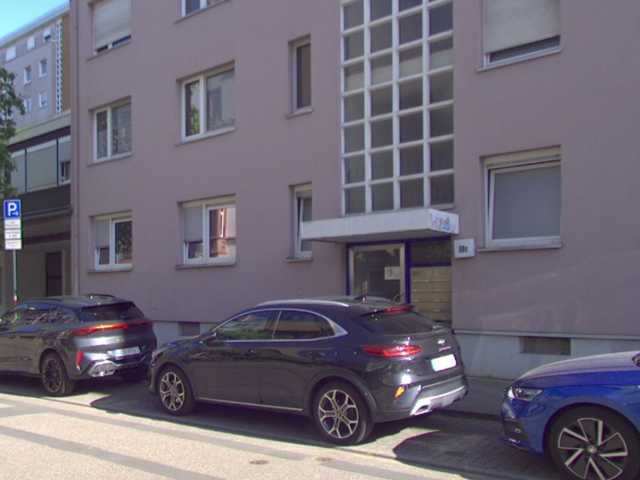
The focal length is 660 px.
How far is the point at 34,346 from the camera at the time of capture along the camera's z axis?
10431mm

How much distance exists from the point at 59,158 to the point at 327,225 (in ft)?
44.3

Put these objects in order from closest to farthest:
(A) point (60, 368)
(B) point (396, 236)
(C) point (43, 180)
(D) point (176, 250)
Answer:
(A) point (60, 368)
(B) point (396, 236)
(D) point (176, 250)
(C) point (43, 180)

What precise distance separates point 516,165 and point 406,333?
16.4 feet

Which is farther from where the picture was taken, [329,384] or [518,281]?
[518,281]

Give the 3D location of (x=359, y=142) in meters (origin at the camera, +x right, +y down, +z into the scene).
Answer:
(0.70, -1.78, 13.10)

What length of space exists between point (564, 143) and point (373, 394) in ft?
17.7

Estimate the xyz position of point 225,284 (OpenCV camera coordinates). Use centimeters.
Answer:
(-198, 90, 1378)

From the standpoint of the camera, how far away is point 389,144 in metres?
14.2

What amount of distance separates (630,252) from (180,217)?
892 cm

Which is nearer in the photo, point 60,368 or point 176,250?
point 60,368

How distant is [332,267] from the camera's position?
40.5ft

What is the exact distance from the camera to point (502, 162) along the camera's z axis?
1100 centimetres

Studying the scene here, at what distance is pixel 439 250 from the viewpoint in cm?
1292

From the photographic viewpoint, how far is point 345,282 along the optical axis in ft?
40.3

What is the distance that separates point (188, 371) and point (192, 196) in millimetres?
6892

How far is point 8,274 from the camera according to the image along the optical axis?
2462 centimetres

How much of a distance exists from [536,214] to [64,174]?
15750 mm

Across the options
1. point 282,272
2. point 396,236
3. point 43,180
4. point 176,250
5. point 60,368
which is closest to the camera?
point 60,368

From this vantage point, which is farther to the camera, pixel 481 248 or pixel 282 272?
pixel 282 272

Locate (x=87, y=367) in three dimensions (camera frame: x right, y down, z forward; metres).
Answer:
(-3.59, 1.91, 9.73)

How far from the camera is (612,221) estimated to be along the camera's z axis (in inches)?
389

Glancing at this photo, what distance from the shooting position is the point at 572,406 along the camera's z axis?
5.76m
